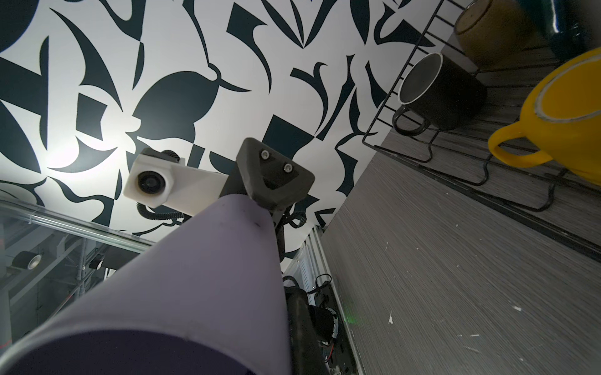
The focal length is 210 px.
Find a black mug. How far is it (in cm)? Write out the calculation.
Position in the image: (441, 92)
Edge pixels: (403, 80), (462, 124)
Apparent size = √((462 − 403)² + (124 − 80)²) = 74 px
Actual size ≈ 11.1 cm
Distance from the camera = focal length × actual size ÷ apparent size = 210 × 11.1 ÷ 74 = 31.5 cm
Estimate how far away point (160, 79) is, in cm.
49.6
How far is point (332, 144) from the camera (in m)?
0.60
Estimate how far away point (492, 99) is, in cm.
33.3
